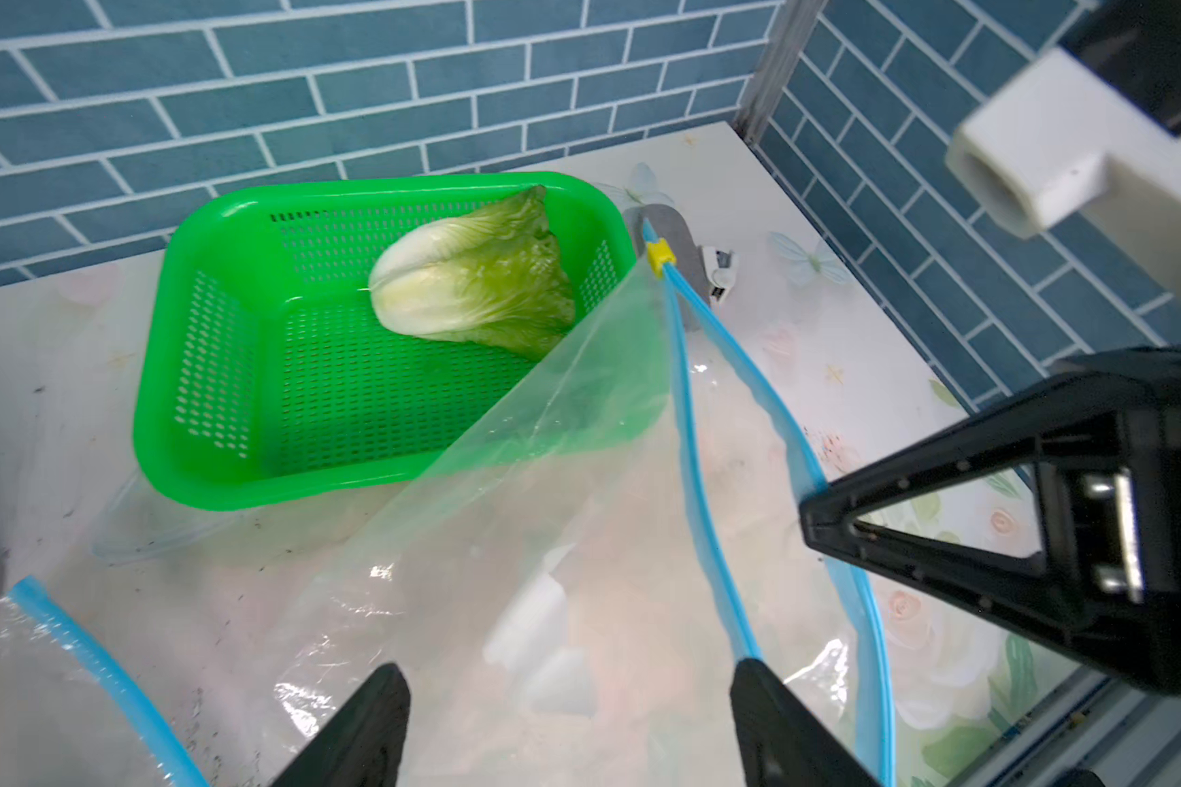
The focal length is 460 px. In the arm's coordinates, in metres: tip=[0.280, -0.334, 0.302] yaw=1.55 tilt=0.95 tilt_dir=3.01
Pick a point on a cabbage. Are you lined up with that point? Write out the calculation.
Cabbage: at (471, 281)
Going straight down, the gripper lands at: (513, 660)
Error right in the image ≈ -0.053 m
Error up in the image ≈ 0.264 m
Image right, in the arm's axes = (cos(yaw), sin(yaw)) = (cos(1.55), sin(1.55)) = (0.021, 1.000)
Image up, in the arm's axes = (-sin(yaw), cos(yaw)) = (-1.000, 0.021)
Move = error right × image right + error up × image up = -0.053 × (0.021, 1.000) + 0.264 × (-1.000, 0.021) = (-0.265, -0.047) m
New position = tip + move = (0.280, -0.334) + (-0.265, -0.047) = (0.015, -0.381) m
Distance to move = √((-0.265)² + (-0.047)²) = 0.269 m
Lined up (within 0.02 m)? 0.269 ≥ 0.02, so no
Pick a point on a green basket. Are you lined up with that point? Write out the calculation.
Green basket: at (290, 403)
Going straight down, the gripper lands at: (513, 660)
Error right in the image ≈ -0.208 m
Error up in the image ≈ 0.192 m
Image right, in the arm's axes = (cos(yaw), sin(yaw)) = (cos(1.55), sin(1.55)) = (0.021, 1.000)
Image up, in the arm's axes = (-sin(yaw), cos(yaw)) = (-1.000, 0.021)
Move = error right × image right + error up × image up = -0.208 × (0.021, 1.000) + 0.192 × (-1.000, 0.021) = (-0.196, -0.204) m
New position = tip + move = (0.280, -0.334) + (-0.196, -0.204) = (0.084, -0.538) m
Distance to move = √((-0.196)² + (-0.204)²) = 0.283 m
Lined up (within 0.02 m)? 0.283 ≥ 0.02, so no
